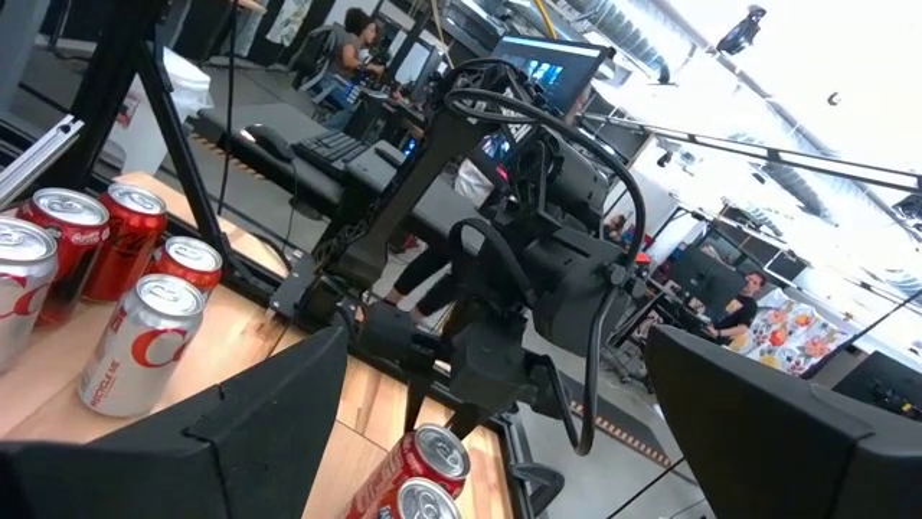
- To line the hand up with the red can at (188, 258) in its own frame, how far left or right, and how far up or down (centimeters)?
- left by 27.8 cm / down by 10.2 cm
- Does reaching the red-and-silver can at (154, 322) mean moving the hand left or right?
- left
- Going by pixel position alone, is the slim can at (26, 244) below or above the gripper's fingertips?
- above
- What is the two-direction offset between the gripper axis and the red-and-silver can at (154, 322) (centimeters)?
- left by 25.9 cm / down by 12.3 cm
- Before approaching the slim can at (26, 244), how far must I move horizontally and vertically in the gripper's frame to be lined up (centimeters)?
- left by 34.0 cm / down by 5.5 cm
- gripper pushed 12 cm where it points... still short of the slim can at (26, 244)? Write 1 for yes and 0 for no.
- 1
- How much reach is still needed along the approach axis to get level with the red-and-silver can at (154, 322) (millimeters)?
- ~241 mm
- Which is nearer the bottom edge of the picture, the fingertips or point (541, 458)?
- point (541, 458)
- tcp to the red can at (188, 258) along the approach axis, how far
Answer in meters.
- ~0.334 m
